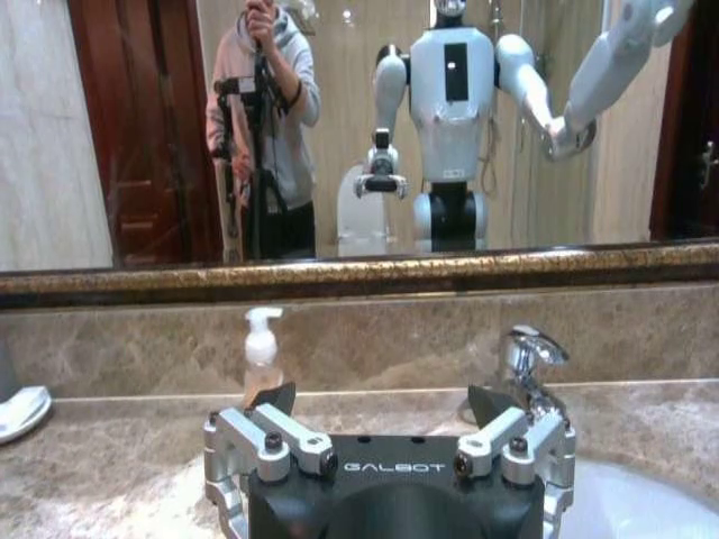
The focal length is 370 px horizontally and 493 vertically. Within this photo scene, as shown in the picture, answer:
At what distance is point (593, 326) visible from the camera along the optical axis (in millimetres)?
428

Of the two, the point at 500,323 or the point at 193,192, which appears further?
the point at 193,192

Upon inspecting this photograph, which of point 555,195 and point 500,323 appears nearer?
point 500,323

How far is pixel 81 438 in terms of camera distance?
0.42m

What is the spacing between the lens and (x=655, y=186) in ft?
4.14

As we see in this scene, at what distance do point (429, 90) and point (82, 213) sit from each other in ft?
2.75

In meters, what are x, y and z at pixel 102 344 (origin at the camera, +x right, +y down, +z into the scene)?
(-0.338, 0.070, 0.464)

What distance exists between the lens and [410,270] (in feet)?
1.40

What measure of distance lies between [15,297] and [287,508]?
56.0 centimetres

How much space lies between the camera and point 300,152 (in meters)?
1.16

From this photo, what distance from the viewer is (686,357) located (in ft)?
1.40

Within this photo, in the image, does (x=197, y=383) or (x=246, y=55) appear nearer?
(x=197, y=383)

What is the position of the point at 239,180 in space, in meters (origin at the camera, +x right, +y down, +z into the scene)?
(-0.411, -0.227, 1.187)

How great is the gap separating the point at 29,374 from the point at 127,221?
3.416ft

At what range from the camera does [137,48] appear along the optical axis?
4.269 ft

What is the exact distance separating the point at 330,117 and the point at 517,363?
195.2cm

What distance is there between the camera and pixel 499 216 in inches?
77.50

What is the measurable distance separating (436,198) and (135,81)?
1.16m

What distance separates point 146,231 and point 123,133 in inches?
11.08

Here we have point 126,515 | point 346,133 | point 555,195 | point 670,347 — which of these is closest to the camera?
point 126,515

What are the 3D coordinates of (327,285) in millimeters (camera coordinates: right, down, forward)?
(-45, 12, 437)

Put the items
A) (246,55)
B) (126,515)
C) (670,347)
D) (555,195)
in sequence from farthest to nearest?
(555,195)
(246,55)
(670,347)
(126,515)

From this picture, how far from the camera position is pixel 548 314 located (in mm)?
428
